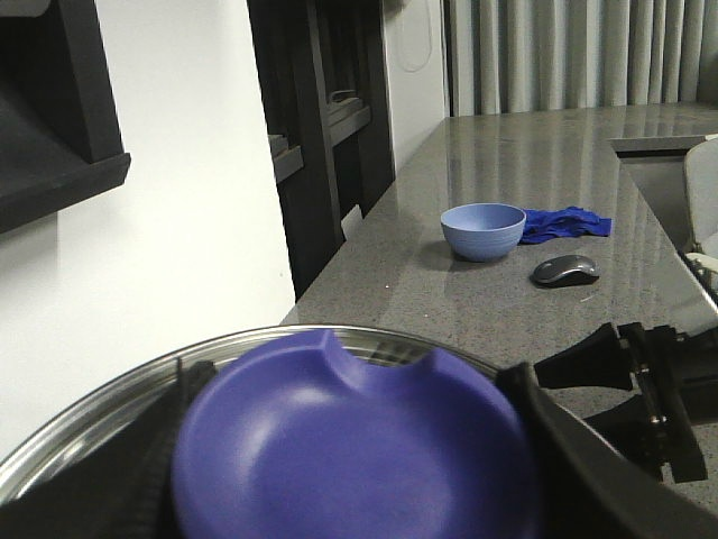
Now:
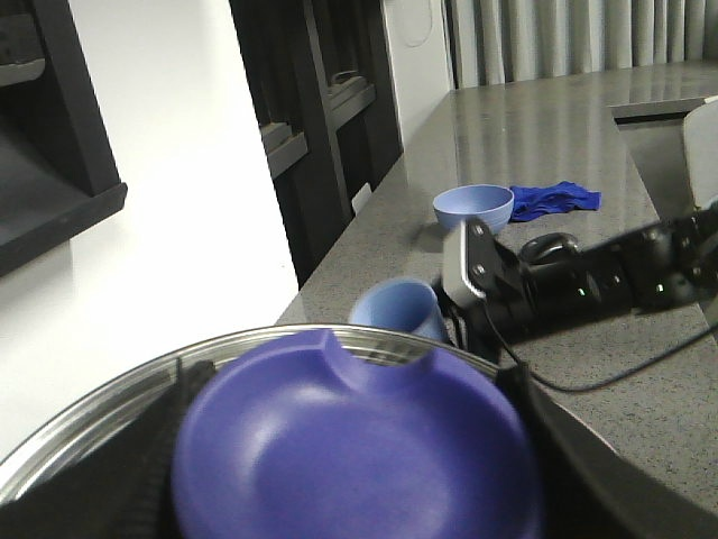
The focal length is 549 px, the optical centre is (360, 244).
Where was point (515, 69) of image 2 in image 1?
[511, 100]
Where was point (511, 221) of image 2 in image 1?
[520, 243]
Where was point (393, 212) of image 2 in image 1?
[393, 229]
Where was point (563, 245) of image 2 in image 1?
[580, 268]
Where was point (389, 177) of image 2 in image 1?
[386, 197]
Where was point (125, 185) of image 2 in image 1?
[128, 156]
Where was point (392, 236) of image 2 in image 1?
[394, 252]
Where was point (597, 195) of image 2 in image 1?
[608, 222]
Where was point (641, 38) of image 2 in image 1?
[636, 78]
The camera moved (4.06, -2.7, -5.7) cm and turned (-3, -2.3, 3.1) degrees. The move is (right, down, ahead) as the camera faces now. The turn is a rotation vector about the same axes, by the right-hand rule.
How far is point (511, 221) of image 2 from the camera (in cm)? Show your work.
In image 1: (520, 243)
Lens distortion: small
With the camera's turn undone = (520, 243) rotated by (3, 2.3, -3.1) degrees = (543, 205)
Disparity in x = 543 - 511 = 32 px
Pixels from centre = 543 - 360 = 183 px
Depth = (focal length · move right - pixels from centre · move ahead) / disparity = (549 · 4.06 - 183 · (-5.7)) / 32 = (2228.94 - (-1043.1)) / 32 = 3272.04 / 32 = 102.3 cm
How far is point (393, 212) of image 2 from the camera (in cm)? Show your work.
In image 1: (393, 229)
Lens distortion: small
With the camera's turn undone = (393, 229) rotated by (3, 2.3, -3.1) degrees = (414, 198)
Disparity in x = 414 - 393 = 21 px
Pixels from centre = 414 - 360 = 54 px
Depth = (focal length · move right - pixels from centre · move ahead) / disparity = (549 · 4.06 - 54 · (-5.7)) / 21 = (2228.94 - (-307.8)) / 21 = 2536.74 / 21 = 120.8 cm
